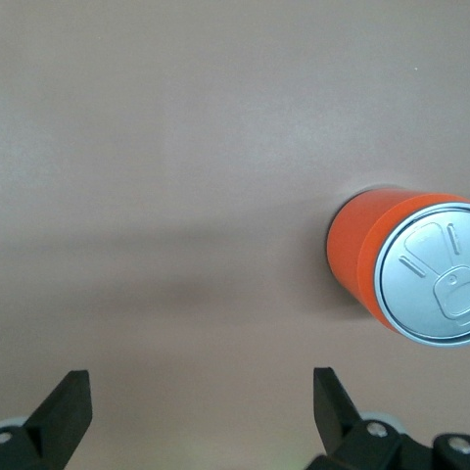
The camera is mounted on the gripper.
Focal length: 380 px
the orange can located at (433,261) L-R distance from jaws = 24.3 centimeters right
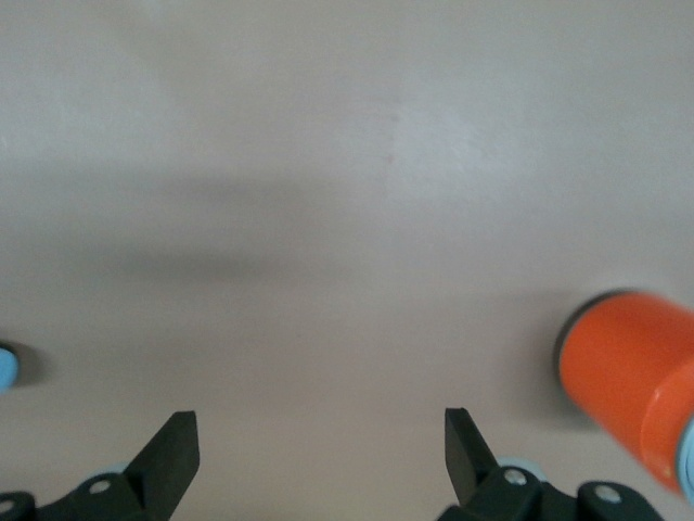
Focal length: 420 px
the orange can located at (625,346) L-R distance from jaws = 32.0 centimeters right
